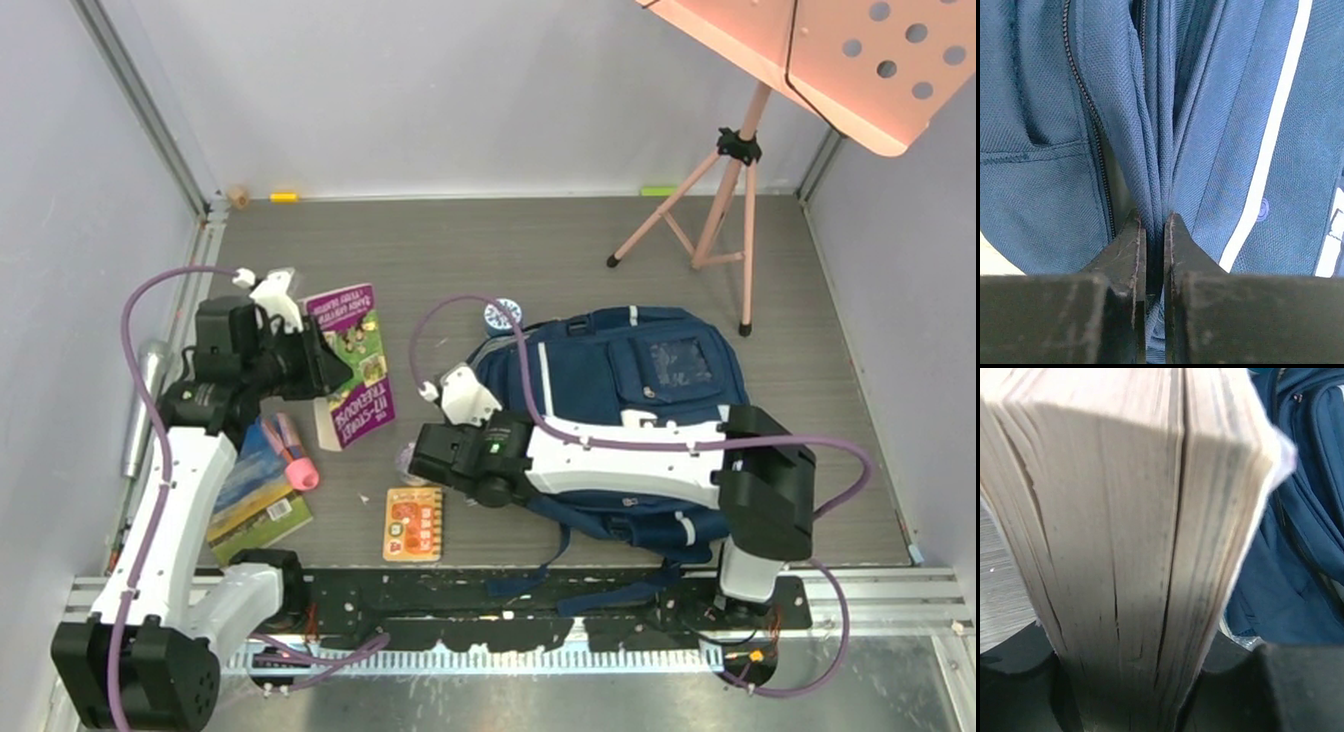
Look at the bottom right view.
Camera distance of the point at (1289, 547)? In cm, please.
29.6 centimetres

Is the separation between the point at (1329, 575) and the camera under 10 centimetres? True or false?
False

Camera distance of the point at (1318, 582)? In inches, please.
12.2 inches

